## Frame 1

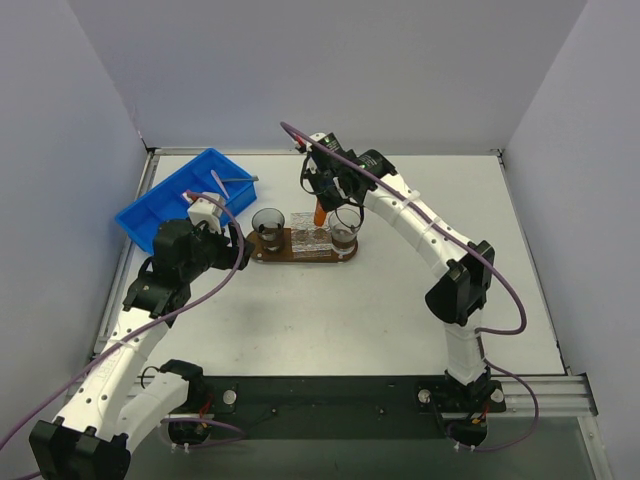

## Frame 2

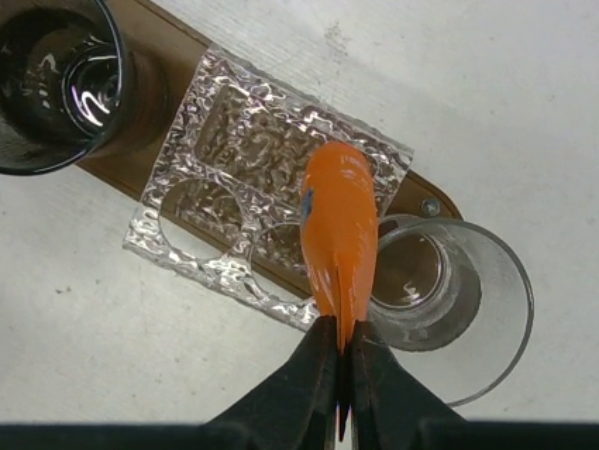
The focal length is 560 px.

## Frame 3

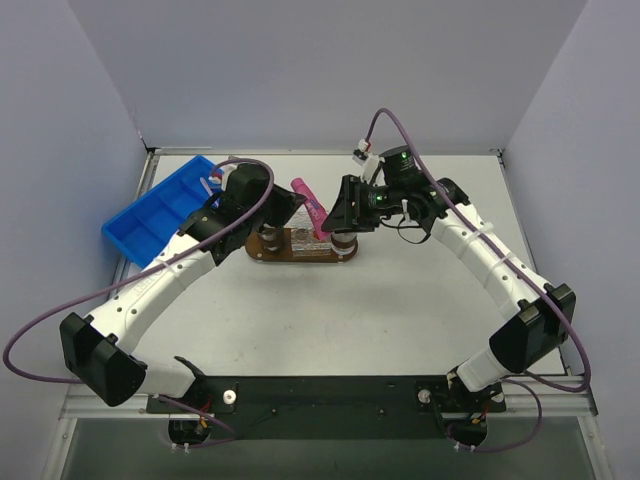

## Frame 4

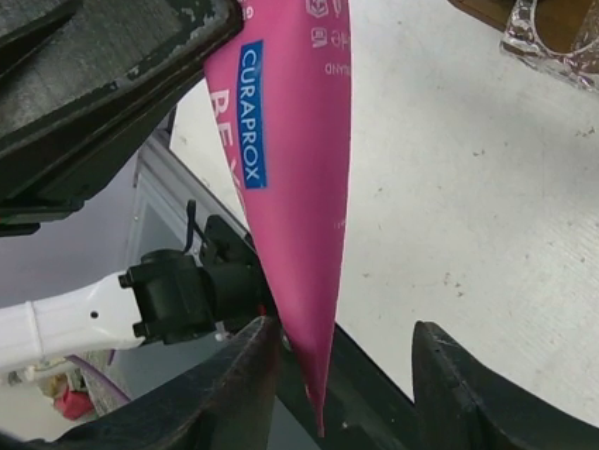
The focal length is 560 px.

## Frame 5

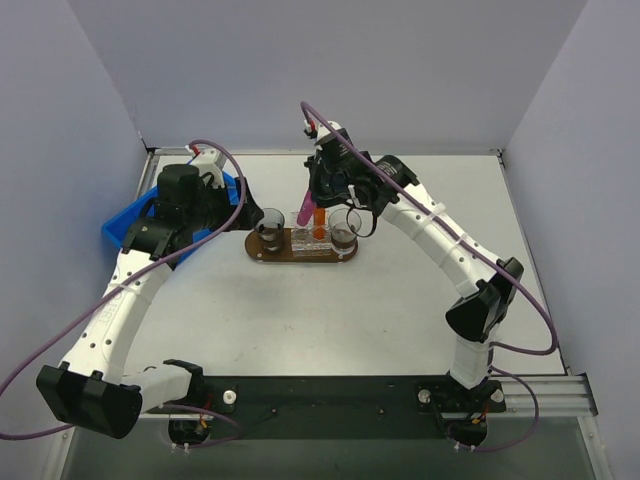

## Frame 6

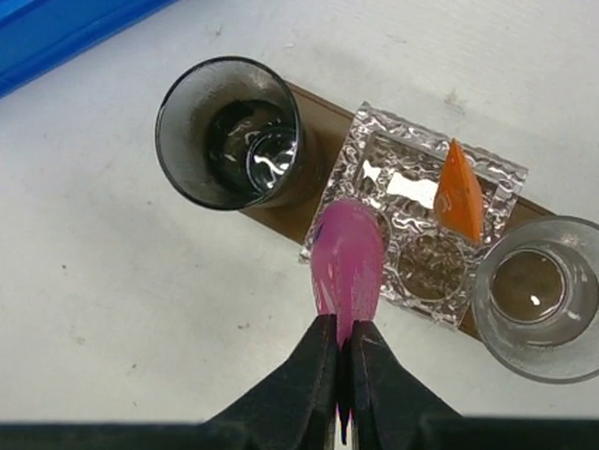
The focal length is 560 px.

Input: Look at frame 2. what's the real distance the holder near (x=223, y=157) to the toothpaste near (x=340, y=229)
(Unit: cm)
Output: 10.9 centimeters.
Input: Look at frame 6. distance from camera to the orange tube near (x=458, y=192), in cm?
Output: 24.4 centimeters.
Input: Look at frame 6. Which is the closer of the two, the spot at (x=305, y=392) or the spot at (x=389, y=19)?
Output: The spot at (x=305, y=392).
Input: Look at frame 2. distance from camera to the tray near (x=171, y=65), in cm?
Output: 32.3 centimeters.
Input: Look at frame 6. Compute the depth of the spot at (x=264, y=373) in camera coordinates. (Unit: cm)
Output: 43.5 centimeters.
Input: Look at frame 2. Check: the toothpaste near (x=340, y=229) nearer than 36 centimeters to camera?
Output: Yes.
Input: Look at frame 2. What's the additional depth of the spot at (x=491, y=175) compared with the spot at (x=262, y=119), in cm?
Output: 10.5 centimeters.
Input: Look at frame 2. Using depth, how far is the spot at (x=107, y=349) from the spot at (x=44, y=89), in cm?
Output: 17.1 centimeters.
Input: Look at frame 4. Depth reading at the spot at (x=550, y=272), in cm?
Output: 36.5 centimeters.
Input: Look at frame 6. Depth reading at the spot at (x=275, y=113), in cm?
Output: 35.9 centimeters.
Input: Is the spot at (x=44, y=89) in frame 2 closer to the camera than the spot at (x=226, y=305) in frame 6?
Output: Yes.
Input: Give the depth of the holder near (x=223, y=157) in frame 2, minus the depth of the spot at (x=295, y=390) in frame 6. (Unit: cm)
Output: 15.8 centimeters.
